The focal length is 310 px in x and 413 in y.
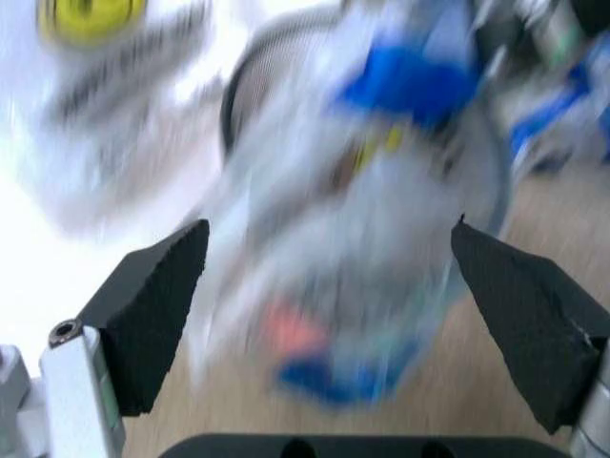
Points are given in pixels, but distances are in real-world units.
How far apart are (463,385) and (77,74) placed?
607 millimetres

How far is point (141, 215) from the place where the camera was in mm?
544

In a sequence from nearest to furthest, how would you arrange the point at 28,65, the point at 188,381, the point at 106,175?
the point at 28,65 → the point at 106,175 → the point at 188,381

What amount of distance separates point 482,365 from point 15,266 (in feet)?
2.225

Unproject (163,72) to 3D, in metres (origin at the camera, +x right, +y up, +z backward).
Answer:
(-0.198, 0.166, -0.431)

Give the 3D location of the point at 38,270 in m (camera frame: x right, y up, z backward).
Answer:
(-0.388, -0.043, -0.445)

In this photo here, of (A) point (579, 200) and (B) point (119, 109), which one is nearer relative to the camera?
(B) point (119, 109)

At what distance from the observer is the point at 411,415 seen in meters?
0.448

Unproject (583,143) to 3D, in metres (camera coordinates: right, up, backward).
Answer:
(0.482, 0.113, -0.533)

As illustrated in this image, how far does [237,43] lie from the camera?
1.411ft

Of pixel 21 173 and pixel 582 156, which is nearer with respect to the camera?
pixel 21 173

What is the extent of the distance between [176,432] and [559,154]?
29.69 inches

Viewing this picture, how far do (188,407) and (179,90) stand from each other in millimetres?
382

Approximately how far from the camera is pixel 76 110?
382mm

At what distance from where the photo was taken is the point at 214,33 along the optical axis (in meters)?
0.419

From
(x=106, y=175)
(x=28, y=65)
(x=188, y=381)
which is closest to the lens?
(x=28, y=65)

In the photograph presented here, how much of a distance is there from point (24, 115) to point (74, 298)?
0.246m

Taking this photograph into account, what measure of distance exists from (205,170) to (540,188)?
638 mm

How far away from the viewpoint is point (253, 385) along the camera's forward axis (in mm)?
513

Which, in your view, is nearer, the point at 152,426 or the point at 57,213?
the point at 57,213

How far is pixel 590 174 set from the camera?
1.802 feet

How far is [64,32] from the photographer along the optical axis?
1.150ft

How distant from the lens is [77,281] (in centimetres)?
49.4
